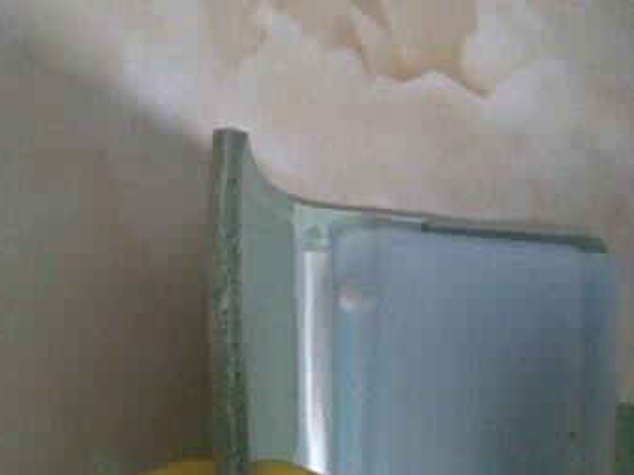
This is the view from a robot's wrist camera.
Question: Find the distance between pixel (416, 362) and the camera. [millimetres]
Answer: 147

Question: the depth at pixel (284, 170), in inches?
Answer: 5.5

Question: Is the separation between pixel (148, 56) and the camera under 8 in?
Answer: yes

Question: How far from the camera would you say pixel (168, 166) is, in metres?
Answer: 0.124

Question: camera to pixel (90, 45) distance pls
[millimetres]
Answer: 117

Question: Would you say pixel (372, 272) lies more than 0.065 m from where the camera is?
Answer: yes

